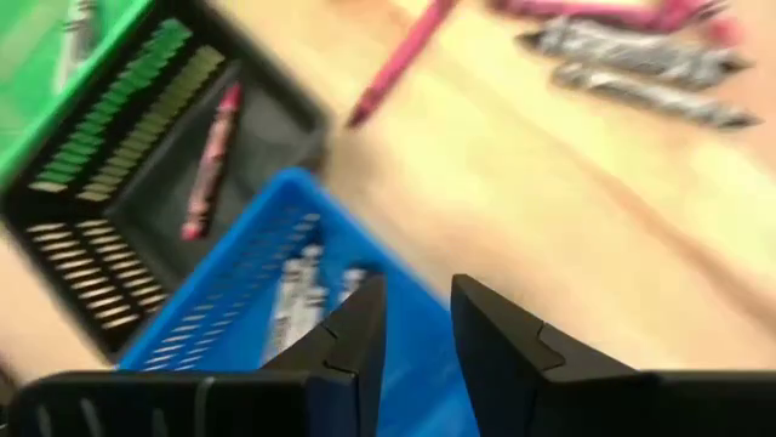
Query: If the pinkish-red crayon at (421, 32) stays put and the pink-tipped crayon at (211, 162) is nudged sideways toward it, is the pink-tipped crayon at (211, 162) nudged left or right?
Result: right
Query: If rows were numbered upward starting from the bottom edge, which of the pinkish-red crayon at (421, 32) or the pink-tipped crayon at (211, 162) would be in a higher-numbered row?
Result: the pinkish-red crayon
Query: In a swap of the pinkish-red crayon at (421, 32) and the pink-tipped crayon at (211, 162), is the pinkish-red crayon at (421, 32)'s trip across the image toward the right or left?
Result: left
